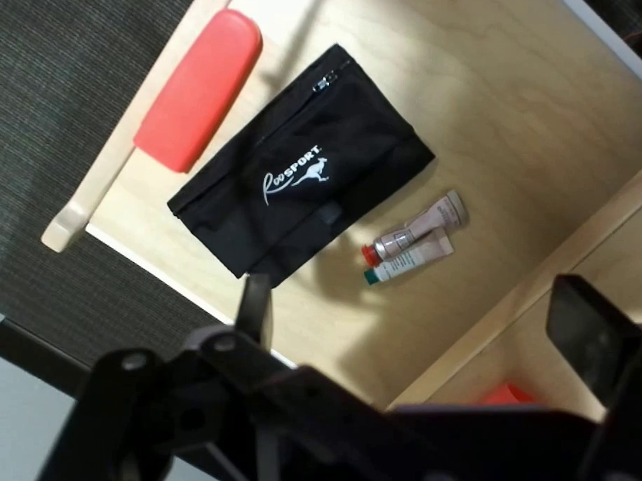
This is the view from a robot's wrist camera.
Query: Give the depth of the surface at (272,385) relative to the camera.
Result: Approx. 4 inches.
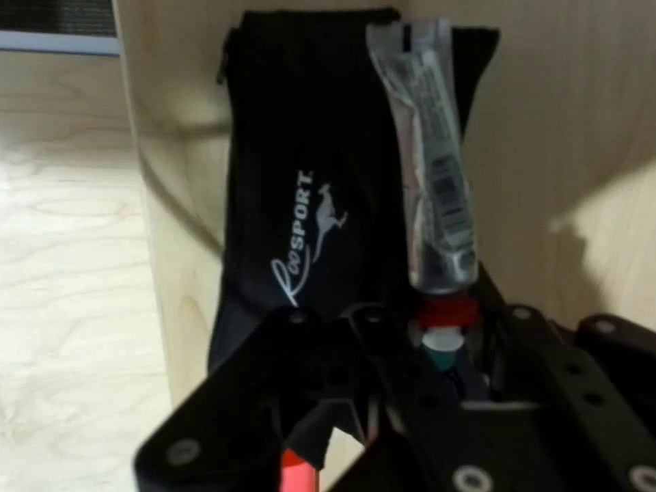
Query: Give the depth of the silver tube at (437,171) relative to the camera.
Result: Approx. 5 inches.
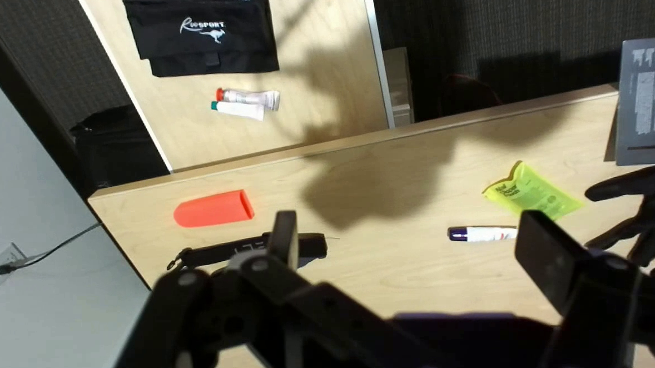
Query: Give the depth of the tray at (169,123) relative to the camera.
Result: Approx. 23 inches.
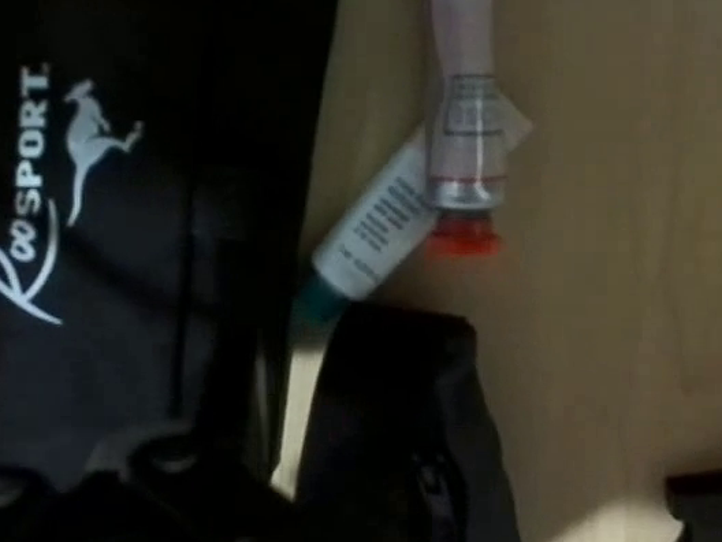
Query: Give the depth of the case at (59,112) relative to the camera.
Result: Approx. 8 inches.
